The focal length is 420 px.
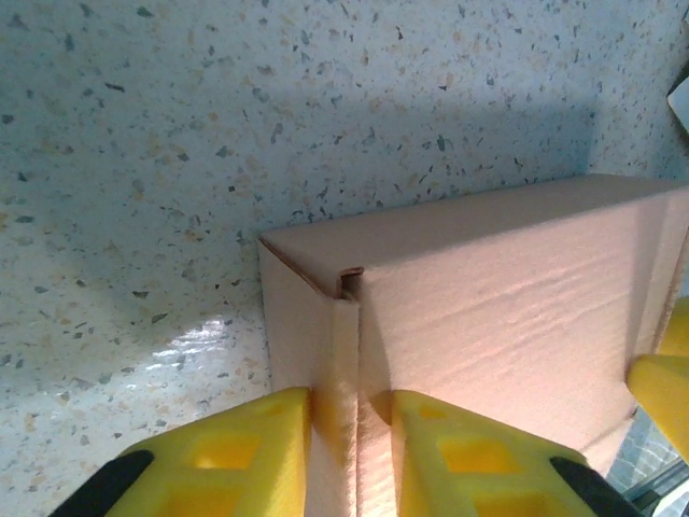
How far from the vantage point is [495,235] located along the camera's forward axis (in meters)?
0.096

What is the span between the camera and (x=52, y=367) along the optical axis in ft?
0.297

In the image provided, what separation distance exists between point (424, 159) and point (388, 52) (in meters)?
0.033

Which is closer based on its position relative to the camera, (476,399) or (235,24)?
(235,24)

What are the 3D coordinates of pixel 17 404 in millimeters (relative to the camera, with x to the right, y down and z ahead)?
(-70, 32, 89)

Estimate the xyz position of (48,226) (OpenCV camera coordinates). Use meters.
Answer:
(-0.058, -0.006, 0.082)

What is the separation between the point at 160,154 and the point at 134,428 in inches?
2.71

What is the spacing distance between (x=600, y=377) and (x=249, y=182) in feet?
0.458

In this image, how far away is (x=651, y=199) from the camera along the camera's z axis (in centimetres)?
12.9

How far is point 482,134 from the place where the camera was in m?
0.137

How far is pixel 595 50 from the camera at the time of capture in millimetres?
154

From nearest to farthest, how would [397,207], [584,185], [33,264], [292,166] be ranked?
[33,264] → [292,166] → [397,207] → [584,185]

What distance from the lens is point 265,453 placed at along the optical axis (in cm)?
6.4

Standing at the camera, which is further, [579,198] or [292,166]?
[579,198]

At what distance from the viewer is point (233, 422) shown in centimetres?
7.3

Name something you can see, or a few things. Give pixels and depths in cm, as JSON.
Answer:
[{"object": "box", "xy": [505, 302], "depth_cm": 10.4}]

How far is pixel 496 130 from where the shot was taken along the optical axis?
0.140 metres
